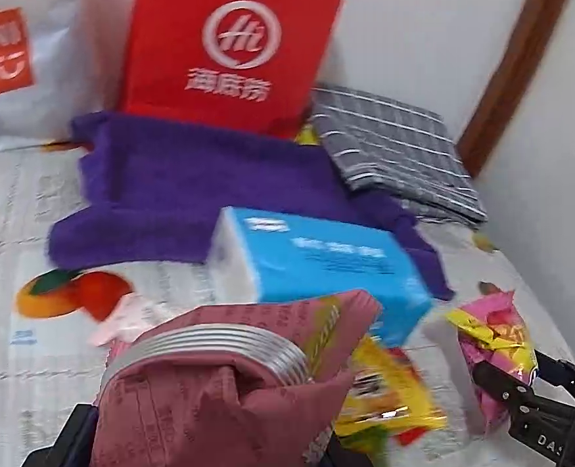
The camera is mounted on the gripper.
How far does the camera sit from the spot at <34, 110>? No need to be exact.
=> 336 millimetres
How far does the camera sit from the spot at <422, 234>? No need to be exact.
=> 534 millimetres
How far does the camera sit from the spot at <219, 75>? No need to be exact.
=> 436 millimetres
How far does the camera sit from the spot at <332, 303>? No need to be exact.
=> 100 millimetres
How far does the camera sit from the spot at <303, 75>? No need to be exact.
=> 477 millimetres
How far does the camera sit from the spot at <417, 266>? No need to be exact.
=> 397 millimetres
